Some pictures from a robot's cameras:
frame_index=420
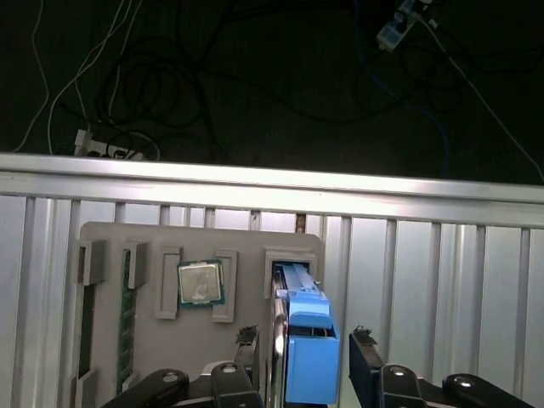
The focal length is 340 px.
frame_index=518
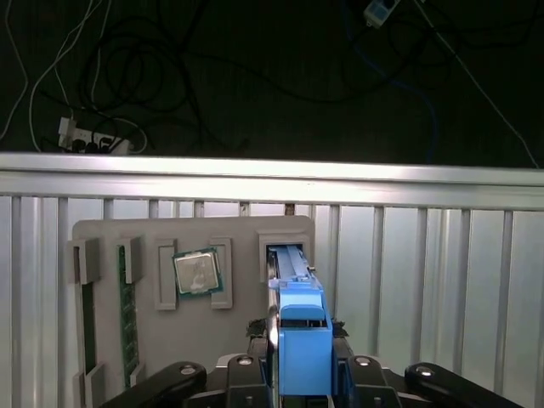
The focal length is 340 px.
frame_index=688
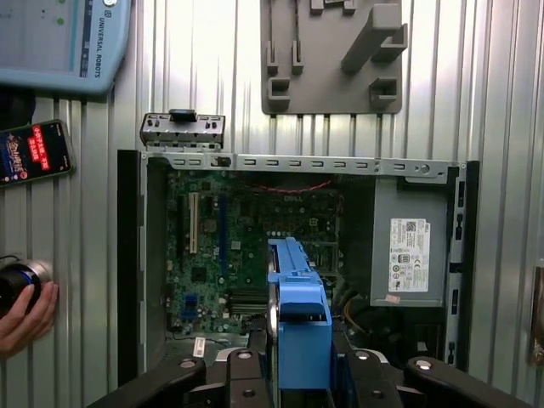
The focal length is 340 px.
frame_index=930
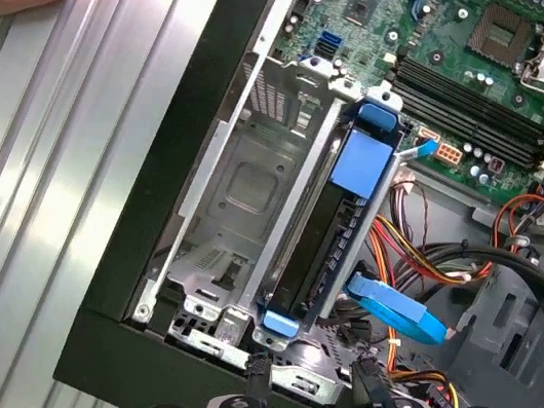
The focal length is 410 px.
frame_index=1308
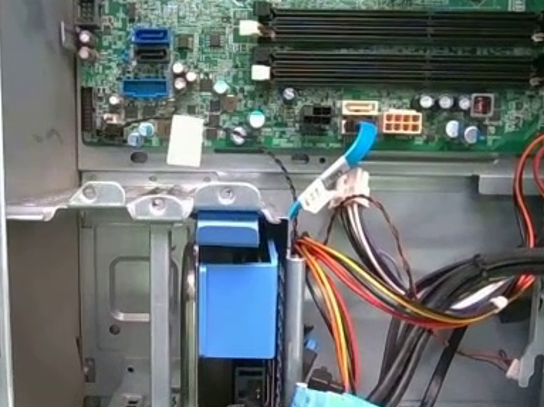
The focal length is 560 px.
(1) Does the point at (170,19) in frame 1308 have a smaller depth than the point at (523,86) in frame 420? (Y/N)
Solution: Y.
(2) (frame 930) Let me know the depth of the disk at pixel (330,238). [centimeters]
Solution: 19.3
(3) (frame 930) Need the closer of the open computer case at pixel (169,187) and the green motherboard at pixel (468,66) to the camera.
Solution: open computer case
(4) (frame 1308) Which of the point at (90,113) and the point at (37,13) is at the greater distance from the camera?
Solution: point at (90,113)
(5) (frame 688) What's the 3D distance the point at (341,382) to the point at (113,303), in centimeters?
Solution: 47.7
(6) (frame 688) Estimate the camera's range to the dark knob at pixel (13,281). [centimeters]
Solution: 45.3
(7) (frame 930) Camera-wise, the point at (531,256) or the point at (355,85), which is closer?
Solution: point at (355,85)
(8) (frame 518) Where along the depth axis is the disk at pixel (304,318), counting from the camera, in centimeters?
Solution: 13.7
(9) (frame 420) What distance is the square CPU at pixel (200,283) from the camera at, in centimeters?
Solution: 27.2
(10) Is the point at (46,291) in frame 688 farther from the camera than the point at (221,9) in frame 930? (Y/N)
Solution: Y.
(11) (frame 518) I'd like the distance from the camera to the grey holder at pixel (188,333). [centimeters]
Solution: 29.2
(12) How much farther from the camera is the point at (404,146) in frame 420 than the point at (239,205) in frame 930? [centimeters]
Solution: 77.0
